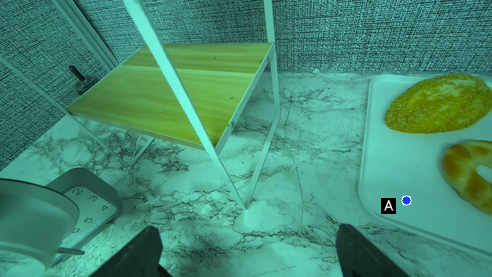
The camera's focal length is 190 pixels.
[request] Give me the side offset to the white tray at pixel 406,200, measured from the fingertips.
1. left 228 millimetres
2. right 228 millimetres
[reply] 2
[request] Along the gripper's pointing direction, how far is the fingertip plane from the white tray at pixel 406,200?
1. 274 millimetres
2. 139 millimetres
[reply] 2
